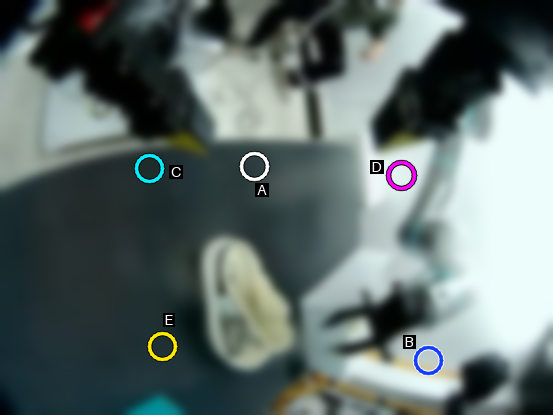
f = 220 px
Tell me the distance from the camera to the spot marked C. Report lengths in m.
0.252 meters

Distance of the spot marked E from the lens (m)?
0.251 meters

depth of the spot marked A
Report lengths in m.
0.388 meters

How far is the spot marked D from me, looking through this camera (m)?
1.355 meters

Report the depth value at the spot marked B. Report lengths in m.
1.232 meters

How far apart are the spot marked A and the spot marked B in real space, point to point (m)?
2.184 meters

